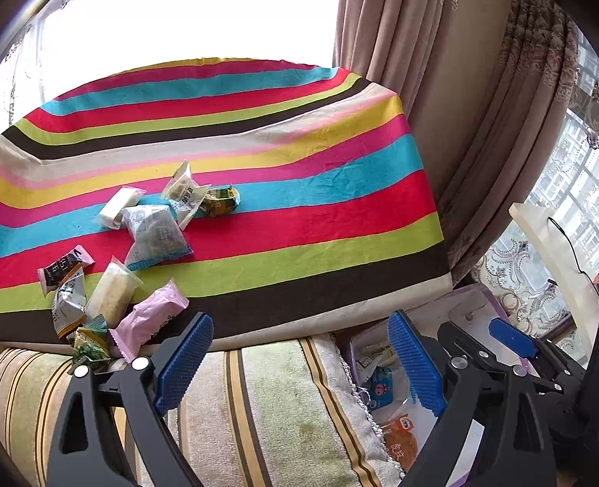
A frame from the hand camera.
- the pink packet seen at (x=150, y=317) ↔ the grey pouch seen at (x=156, y=235) distance (inches): 3.5
- the spot at (x=328, y=383) camera depth (inches): 6.6
- farther object (the striped sofa cushion seen at (x=262, y=417) | the pink packet seen at (x=150, y=317)): pink packet
- distance camera to the spot at (x=337, y=195) (inches): 13.9
- the grey pouch seen at (x=156, y=235) vs the striped cloth seen at (x=300, y=233) farther: striped cloth
- distance from camera to the spot at (x=321, y=96) (inches): 18.3
- farther from camera (the spot at (x=432, y=175) vs the spot at (x=110, y=159)): spot at (x=432, y=175)
